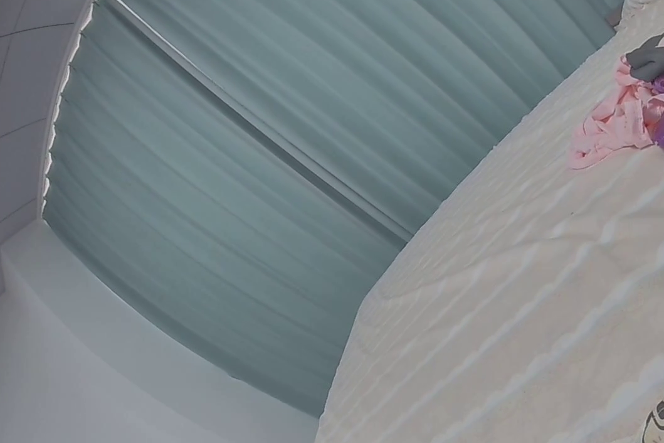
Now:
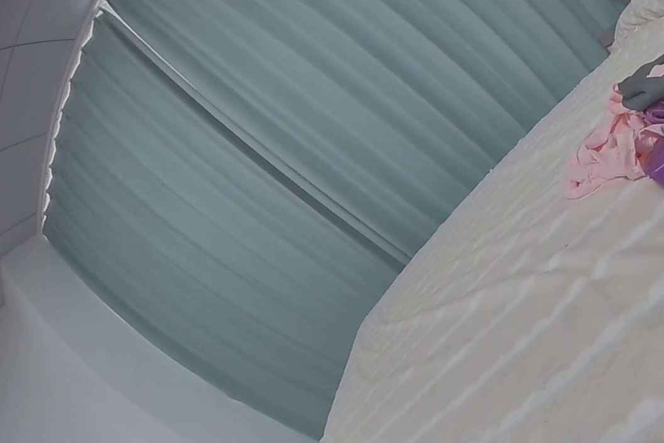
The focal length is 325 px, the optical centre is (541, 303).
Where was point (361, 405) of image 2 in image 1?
[362, 379]
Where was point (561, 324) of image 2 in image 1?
[567, 288]
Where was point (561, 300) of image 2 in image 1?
[567, 264]
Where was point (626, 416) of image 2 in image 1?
[634, 373]
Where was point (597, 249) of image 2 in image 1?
[604, 214]
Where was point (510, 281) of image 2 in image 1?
[515, 249]
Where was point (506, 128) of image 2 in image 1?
[511, 106]
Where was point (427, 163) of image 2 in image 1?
[430, 140]
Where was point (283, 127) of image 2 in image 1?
[285, 104]
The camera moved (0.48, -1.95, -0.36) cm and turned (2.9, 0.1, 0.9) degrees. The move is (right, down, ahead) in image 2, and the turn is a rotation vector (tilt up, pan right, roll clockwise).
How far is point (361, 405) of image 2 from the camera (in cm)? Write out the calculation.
In image 1: (362, 379)
Lens distortion: too large to triangulate
Estimated depth ≈ 65.3 cm
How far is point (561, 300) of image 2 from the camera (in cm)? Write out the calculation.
In image 1: (567, 264)
Lens distortion: small
With the camera's turn undone = (567, 264) rotated by (-2.9, -0.1, -0.9) degrees = (566, 280)
Parallax in y = 280 − 300 = -20 px
Pixels from centre = 280 − 303 = -23 px
Depth = (focal length × move down − pixels from centre × move ahead) / parallax = (325 × (-1.95) − (-23) × (-0.36)) / (-20) = (-633.75 − 8.28) / (-20) = -642.03 / (-20) = 32.1 cm
